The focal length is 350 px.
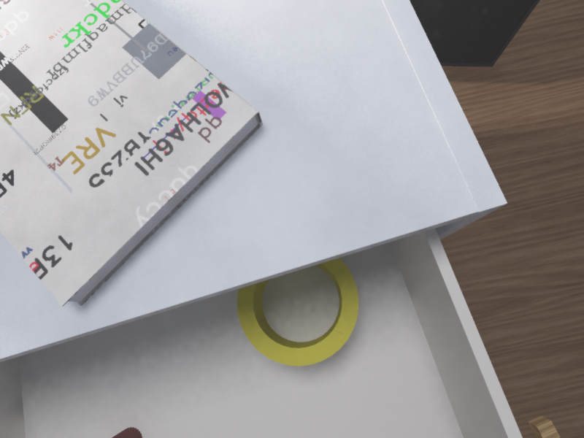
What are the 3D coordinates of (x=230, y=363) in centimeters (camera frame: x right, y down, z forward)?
(-5.9, 13.9, 33.3)

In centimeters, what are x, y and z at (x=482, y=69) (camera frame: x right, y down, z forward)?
(40.8, -31.9, 74.2)

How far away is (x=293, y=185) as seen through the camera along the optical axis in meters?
0.214

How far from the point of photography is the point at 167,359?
339 mm

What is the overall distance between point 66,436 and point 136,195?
0.928 feet

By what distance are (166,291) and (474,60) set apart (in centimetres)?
67.5

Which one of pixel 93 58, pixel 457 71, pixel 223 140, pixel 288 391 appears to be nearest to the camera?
pixel 223 140

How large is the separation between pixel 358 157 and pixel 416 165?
3.5cm

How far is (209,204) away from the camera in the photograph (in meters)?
0.215

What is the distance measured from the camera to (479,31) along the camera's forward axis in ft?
1.857

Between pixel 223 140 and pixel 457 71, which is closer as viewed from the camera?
pixel 223 140

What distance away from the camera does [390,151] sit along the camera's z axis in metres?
0.214

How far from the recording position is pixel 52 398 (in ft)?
1.112

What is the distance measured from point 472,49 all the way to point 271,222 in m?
0.595

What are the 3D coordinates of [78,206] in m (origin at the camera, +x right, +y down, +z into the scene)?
(-0.126, -0.008, 0.204)

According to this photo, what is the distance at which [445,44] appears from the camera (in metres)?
0.600

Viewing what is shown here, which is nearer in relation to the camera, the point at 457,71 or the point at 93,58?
the point at 93,58

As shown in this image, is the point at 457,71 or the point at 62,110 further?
the point at 457,71

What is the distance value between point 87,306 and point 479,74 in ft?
2.721

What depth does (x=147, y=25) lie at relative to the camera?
23.2 centimetres

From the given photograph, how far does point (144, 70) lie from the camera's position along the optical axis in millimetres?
224

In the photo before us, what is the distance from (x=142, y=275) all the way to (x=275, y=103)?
13.7 centimetres

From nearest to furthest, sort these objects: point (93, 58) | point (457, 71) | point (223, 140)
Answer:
1. point (223, 140)
2. point (93, 58)
3. point (457, 71)
